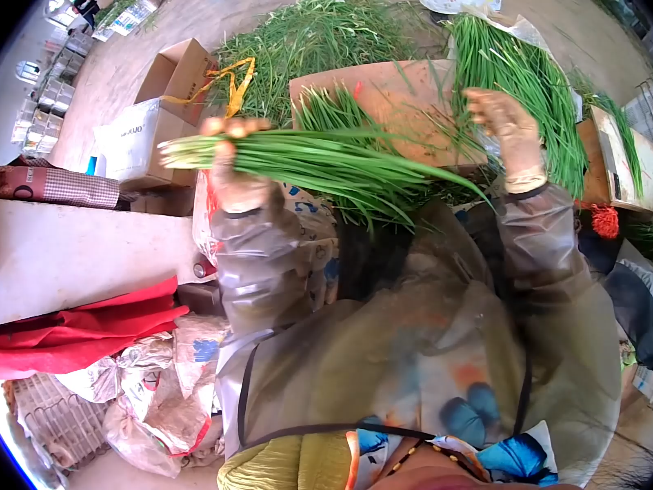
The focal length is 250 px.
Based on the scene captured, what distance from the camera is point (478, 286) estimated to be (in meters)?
0.297

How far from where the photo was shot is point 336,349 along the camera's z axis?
0.823 ft

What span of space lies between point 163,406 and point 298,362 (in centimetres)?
115.5

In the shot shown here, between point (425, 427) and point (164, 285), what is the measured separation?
0.902m

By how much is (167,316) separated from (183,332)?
0.153 metres

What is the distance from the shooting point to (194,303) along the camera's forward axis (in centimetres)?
103.5

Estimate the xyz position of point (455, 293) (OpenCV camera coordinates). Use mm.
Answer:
(213, 81, 372)

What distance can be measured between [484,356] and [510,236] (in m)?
0.166

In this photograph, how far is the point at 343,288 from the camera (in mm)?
479

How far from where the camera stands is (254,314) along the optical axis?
0.317 metres

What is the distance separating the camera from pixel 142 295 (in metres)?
0.664

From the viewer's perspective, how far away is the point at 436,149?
0.574 metres

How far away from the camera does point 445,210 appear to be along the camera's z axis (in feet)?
2.108

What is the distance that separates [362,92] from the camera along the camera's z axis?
616 mm

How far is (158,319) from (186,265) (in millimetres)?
247

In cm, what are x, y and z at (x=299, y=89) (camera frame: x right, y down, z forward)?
(-8.4, -45.8, 63.5)

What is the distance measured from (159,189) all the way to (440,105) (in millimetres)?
1210

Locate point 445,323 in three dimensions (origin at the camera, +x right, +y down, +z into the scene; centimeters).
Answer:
(15.0, 10.0, 28.2)
